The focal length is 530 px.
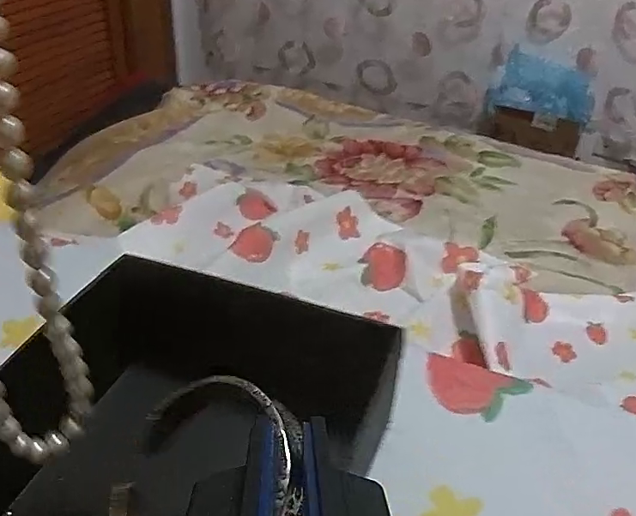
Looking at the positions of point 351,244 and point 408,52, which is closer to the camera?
point 351,244

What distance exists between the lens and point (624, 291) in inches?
30.08

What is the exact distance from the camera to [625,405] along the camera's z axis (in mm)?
491

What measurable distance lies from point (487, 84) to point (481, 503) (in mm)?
1890

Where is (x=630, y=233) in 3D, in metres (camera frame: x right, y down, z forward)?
(0.615, -0.060, 0.913)

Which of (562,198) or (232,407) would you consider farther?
(562,198)

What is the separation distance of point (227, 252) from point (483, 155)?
0.712 meters

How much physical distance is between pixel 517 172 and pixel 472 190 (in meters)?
0.150

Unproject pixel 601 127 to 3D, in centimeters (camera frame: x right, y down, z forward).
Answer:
(103.8, -49.6, 170.4)

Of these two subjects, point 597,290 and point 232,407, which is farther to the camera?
point 597,290

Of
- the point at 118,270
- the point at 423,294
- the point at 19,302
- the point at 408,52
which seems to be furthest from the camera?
the point at 408,52

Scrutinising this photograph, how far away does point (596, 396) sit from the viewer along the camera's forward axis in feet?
1.700

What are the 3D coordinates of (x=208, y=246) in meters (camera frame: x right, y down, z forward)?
(-0.164, -0.019, 0.791)

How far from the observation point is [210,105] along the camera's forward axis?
1.258 metres

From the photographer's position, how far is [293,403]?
8.54 inches

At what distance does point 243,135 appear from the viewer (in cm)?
117.5

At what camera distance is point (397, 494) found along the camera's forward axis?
19.0 cm

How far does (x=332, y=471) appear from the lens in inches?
3.75

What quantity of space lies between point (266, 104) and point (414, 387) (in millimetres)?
1153

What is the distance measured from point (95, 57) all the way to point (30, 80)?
0.204m

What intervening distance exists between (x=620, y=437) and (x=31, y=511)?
0.261 m

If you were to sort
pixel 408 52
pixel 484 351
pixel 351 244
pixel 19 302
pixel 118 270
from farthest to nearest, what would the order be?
pixel 408 52
pixel 351 244
pixel 484 351
pixel 19 302
pixel 118 270

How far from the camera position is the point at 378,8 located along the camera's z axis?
1811mm
